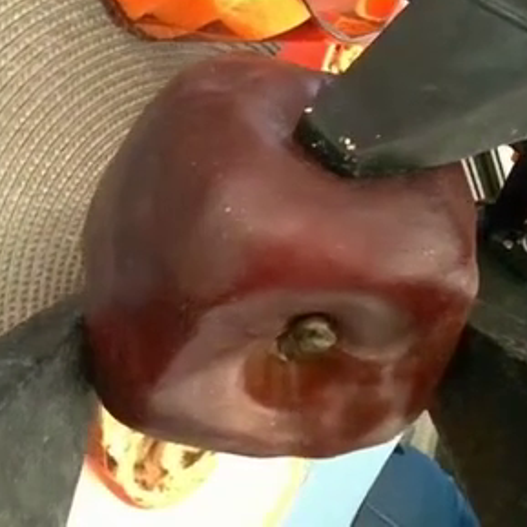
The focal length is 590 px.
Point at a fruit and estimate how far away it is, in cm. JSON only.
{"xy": [279, 272], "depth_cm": 7.2}
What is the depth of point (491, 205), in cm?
15.9
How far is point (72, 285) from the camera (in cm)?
26.8
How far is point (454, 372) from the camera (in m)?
0.09
